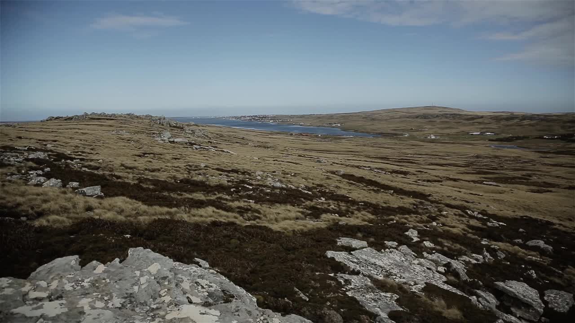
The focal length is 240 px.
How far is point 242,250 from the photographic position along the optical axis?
13.6 m

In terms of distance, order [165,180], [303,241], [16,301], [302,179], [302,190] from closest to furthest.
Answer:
[16,301] < [303,241] < [165,180] < [302,190] < [302,179]

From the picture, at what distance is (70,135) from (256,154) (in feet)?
129

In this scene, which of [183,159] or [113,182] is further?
[183,159]

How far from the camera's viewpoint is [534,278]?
18.0m

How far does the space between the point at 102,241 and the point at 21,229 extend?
3449 mm

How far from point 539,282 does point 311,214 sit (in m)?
17.7

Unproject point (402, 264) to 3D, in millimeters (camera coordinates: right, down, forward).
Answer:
(7750, 6961, 16391)

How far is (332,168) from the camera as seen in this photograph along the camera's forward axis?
54531 millimetres

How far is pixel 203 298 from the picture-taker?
8.75 m

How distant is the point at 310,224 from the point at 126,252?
550 inches

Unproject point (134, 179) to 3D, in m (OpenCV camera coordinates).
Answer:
(-15.82, 1.83, 25.03)

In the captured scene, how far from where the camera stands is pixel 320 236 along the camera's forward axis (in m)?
18.5

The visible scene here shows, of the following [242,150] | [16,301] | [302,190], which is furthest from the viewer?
[242,150]

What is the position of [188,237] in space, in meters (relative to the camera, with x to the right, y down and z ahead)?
(-5.53, 4.25, 13.62)

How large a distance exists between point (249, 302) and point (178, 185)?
64.2ft

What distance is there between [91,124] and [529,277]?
102053 millimetres

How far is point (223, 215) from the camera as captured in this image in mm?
19469

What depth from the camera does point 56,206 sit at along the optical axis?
14164mm

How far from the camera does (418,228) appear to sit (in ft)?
79.6

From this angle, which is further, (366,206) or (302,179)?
(302,179)

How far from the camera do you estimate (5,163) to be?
21406 mm

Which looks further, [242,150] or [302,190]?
[242,150]
